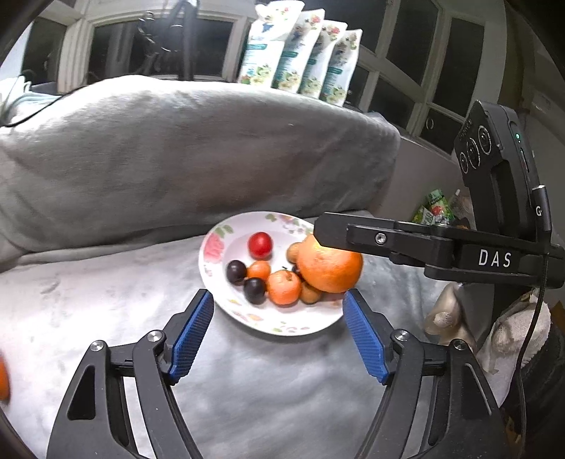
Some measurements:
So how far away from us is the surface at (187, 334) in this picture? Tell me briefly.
The z-distance from the camera to the surface at (187, 334) is 0.078 m.
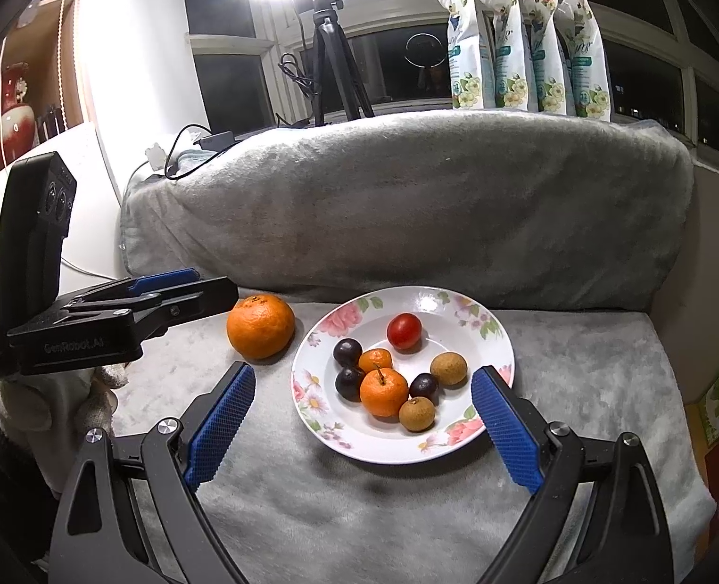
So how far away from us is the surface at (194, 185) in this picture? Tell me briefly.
The z-distance from the camera to the surface at (194, 185) is 0.305 m.
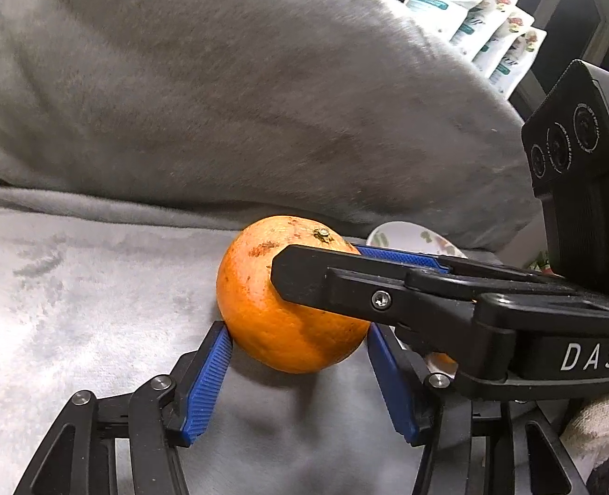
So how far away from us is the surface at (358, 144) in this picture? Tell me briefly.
The z-distance from the camera to the surface at (358, 144) is 0.179 m.
